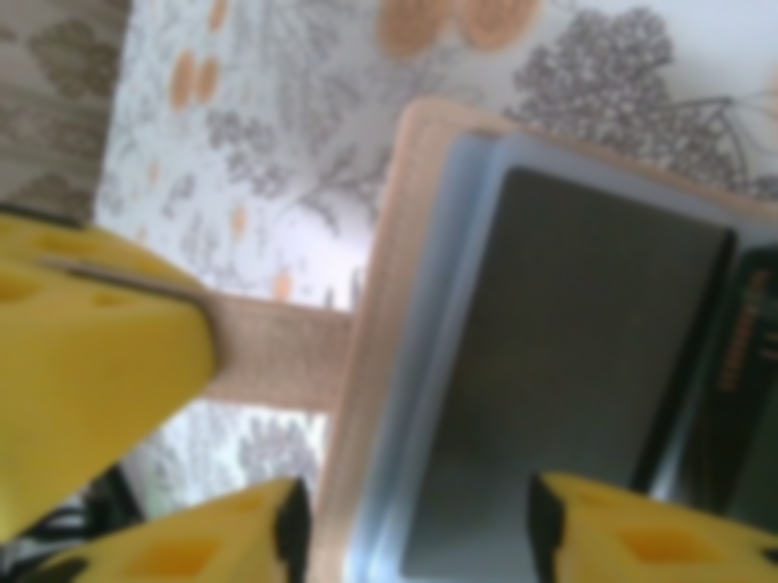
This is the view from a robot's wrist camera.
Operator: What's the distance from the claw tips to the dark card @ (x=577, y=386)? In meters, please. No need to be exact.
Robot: 0.04 m
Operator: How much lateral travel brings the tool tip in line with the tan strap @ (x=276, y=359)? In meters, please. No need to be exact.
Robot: 0.03 m to the left
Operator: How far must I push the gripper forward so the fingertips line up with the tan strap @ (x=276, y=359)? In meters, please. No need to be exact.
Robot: 0.01 m
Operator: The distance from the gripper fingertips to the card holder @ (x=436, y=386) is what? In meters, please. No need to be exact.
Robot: 0.02 m
